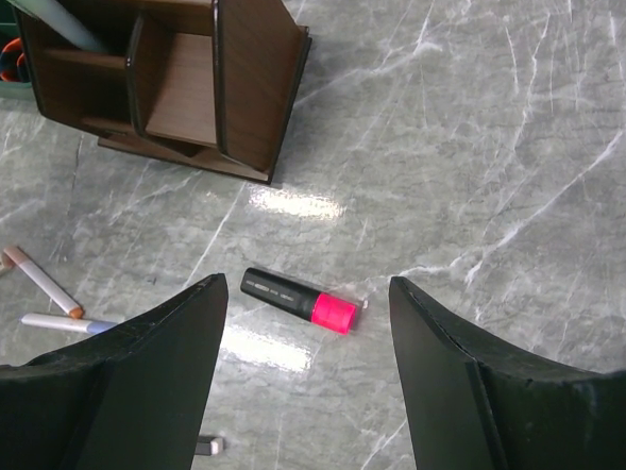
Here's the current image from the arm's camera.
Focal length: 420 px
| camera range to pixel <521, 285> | 32.5 centimeters. |
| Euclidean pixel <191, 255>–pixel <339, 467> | 23.5 centimeters. |
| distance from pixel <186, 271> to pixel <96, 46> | 21.1 centimeters. |
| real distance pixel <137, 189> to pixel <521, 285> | 37.2 centimeters. |
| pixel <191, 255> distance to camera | 41.1 centimeters. |
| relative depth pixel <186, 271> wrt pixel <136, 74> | 10.3 centimeters. |
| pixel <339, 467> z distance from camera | 35.8 centimeters. |
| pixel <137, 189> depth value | 43.3 centimeters. |
